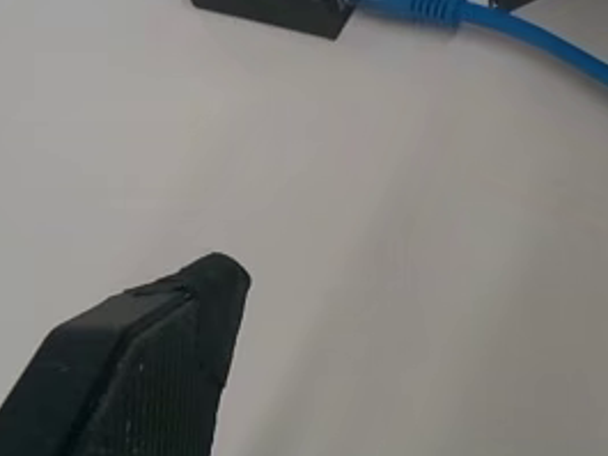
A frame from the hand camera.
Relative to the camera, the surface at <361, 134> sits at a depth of 0.214 m.
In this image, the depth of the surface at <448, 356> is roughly 0.181 m.
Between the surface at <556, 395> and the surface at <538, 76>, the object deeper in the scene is the surface at <538, 76>.
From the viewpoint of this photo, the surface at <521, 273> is 0.185 m away.
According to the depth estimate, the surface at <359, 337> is 0.188 m from the camera.
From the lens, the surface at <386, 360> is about 0.184 m away.
